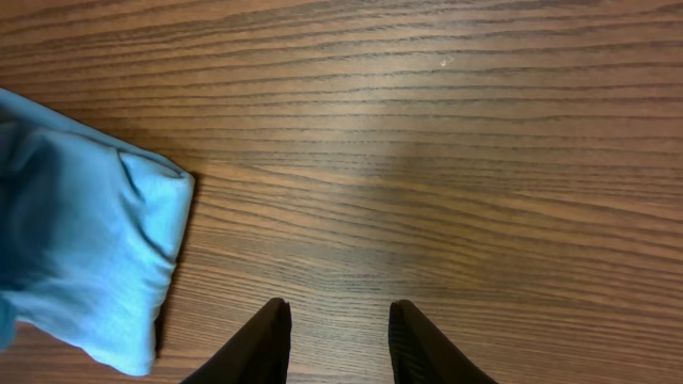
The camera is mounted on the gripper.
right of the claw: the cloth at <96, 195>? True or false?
false
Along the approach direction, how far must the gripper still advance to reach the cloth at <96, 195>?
about 15.4 centimeters
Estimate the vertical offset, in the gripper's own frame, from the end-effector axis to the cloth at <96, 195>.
down 3.7 centimeters
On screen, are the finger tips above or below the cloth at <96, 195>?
below
